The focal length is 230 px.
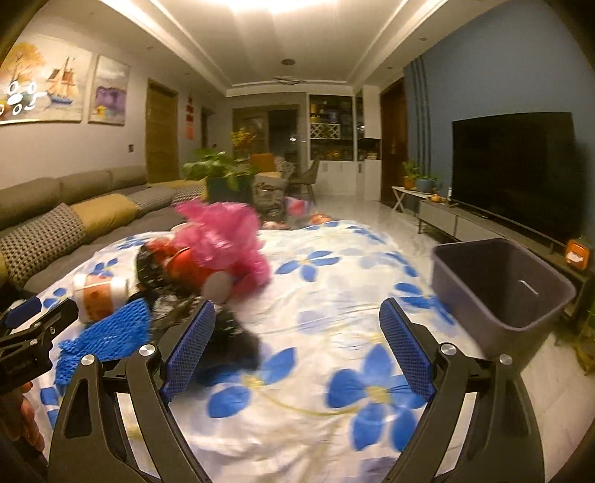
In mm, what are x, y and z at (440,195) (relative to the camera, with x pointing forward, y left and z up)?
(2325, -1688, 577)

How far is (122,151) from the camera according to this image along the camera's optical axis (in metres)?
1.787

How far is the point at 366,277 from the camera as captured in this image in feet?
1.001

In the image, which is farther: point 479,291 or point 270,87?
point 270,87

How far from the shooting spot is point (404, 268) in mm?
352

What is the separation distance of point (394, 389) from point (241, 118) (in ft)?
17.815

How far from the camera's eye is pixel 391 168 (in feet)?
12.456

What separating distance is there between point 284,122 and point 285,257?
197.13 inches

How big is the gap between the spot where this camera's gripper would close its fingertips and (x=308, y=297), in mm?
154

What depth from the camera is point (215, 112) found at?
434.5cm

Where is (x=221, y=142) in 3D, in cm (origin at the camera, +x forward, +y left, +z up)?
(463.3, 174.1, 229.3)

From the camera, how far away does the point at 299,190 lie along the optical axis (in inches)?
161.94

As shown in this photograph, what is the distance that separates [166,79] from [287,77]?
6.308 ft

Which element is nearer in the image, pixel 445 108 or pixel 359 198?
pixel 445 108

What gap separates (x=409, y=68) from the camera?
7.750ft

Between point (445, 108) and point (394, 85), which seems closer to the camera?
point (445, 108)

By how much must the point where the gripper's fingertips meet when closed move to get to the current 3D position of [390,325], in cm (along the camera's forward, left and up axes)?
(-3.2, -4.2, -0.2)

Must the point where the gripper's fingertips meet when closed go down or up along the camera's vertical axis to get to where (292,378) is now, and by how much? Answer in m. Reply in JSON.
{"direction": "down", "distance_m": 0.081}

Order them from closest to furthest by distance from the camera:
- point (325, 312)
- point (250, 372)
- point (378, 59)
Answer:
point (250, 372) < point (325, 312) < point (378, 59)

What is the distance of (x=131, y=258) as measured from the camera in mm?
370

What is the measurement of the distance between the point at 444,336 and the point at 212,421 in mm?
248

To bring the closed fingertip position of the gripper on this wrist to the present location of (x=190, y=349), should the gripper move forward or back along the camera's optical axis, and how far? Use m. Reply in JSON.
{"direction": "back", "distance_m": 0.050}

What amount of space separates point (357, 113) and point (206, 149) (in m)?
4.643

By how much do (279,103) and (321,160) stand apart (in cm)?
162.5

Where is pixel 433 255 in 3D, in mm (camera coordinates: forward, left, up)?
(318, -210, -17)

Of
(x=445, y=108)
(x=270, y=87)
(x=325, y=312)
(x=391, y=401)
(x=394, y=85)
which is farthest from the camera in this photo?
(x=270, y=87)

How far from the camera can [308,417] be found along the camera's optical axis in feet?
0.480
